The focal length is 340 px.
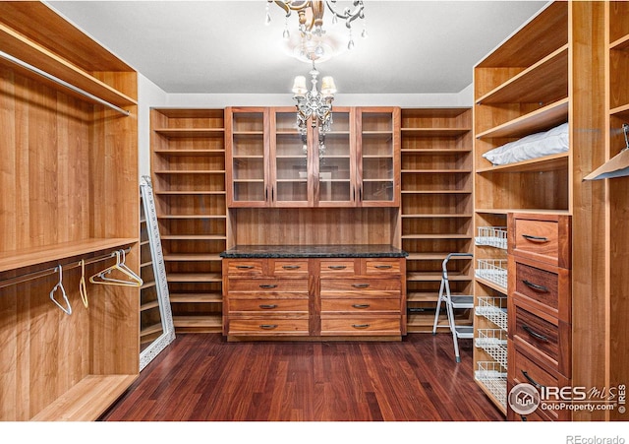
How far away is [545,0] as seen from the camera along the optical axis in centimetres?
212

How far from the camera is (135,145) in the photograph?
7.63 feet

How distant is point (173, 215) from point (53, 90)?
1.84 m

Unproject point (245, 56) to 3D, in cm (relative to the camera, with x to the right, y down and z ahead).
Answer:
(-57, -137, 284)

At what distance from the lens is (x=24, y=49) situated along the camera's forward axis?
1544 millimetres

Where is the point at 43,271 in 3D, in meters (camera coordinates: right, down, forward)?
(-1.34, 0.24, 1.69)

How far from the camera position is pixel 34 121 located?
6.20ft

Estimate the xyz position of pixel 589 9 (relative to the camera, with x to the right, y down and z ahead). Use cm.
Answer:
(119, -92, 148)

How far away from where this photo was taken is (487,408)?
2131 millimetres

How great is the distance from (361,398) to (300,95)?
210cm

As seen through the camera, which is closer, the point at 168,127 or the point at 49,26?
the point at 49,26

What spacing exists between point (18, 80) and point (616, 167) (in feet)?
9.11

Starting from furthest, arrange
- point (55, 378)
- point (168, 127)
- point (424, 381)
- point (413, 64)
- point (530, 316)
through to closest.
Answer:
point (168, 127) → point (413, 64) → point (424, 381) → point (55, 378) → point (530, 316)

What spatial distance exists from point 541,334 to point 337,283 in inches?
69.8

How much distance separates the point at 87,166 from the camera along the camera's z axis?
7.57 ft

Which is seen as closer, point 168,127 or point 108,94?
point 108,94

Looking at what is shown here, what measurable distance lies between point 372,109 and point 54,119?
8.52ft

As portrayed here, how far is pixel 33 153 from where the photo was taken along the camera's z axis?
74.5 inches

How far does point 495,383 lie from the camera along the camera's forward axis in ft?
7.43

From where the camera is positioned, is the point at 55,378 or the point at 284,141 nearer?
the point at 55,378

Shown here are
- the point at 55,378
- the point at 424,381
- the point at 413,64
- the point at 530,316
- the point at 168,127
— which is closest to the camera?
the point at 530,316

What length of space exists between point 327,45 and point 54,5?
173 cm

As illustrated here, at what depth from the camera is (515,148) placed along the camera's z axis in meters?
2.00
